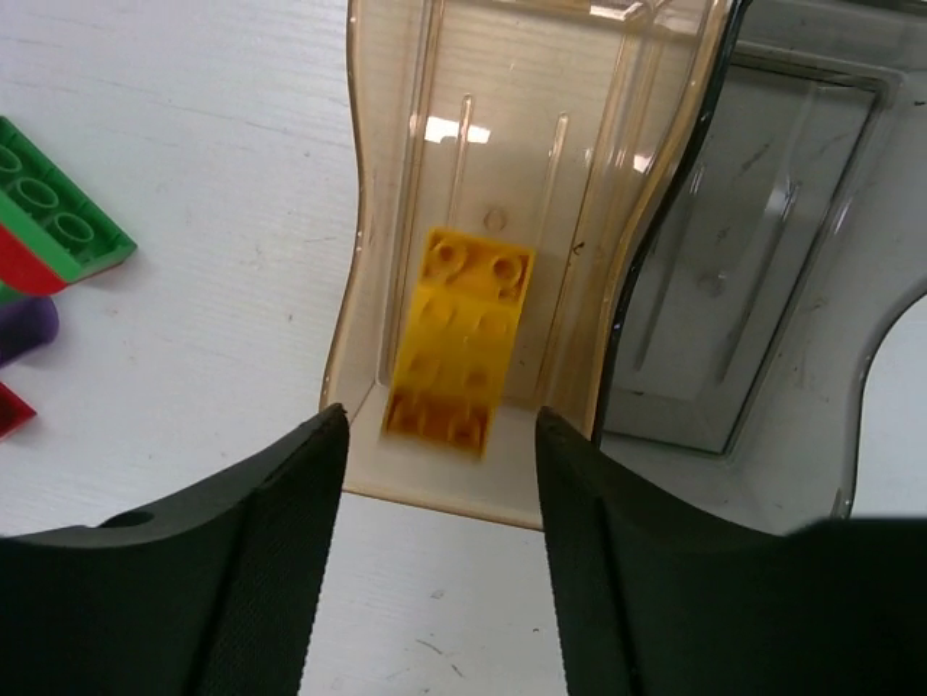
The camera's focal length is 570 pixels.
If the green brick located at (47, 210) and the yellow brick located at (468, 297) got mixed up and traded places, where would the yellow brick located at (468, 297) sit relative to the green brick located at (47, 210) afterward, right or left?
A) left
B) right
A) left
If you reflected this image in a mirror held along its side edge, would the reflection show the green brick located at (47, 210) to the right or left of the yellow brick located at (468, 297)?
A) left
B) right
B) right
